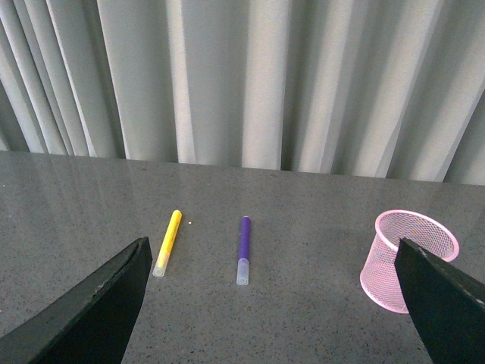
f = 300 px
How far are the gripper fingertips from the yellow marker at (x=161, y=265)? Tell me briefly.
Looks like 34.2 centimetres.
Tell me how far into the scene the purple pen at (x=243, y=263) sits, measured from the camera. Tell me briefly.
It's roughly 41.9 centimetres from the lens.
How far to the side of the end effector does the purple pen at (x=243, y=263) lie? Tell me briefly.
It comes to 0.7 centimetres to the left.
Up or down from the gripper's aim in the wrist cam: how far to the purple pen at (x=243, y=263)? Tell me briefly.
Approximately 23.2 centimetres down.
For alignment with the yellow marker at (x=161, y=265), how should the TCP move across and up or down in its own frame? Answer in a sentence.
Move the gripper 11.9 centimetres to the left and 22.9 centimetres down.
